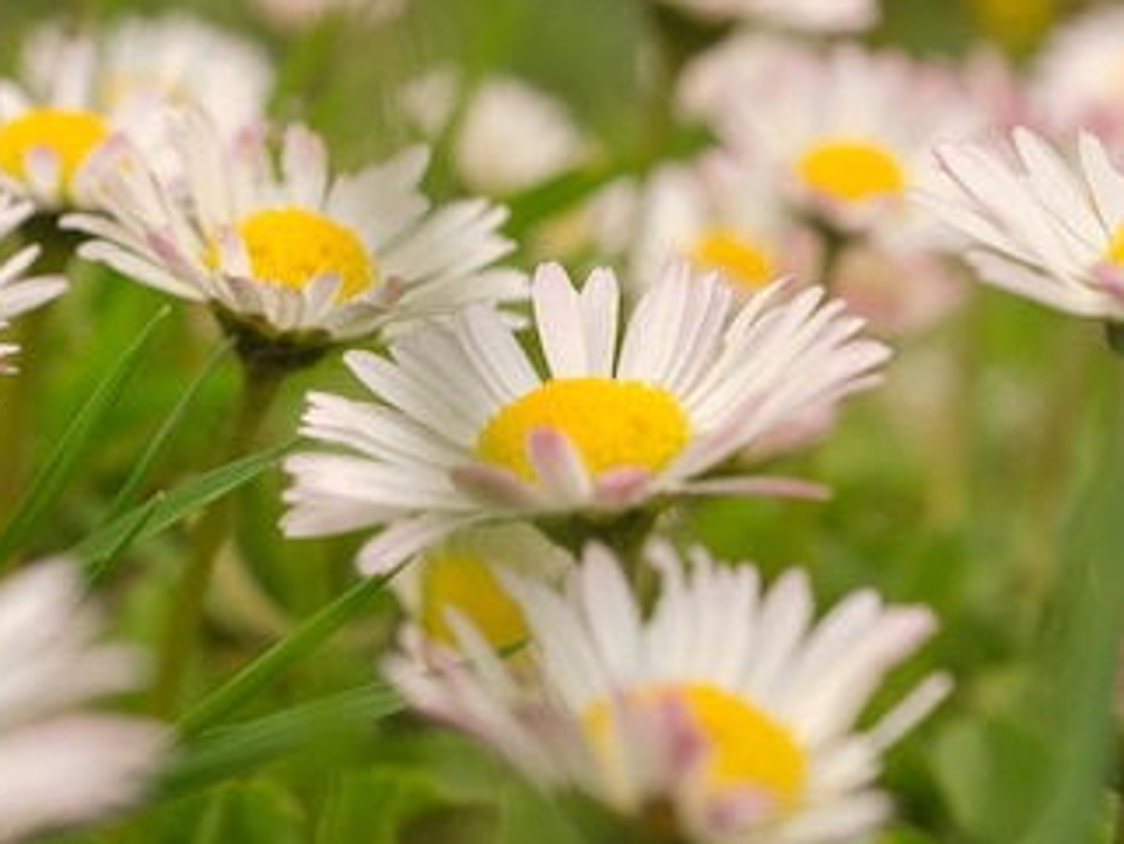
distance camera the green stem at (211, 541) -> 16.5 cm
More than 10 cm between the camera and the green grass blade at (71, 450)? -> Yes
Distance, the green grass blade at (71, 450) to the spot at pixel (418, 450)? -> 1.6 cm
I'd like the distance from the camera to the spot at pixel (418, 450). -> 14.0 cm
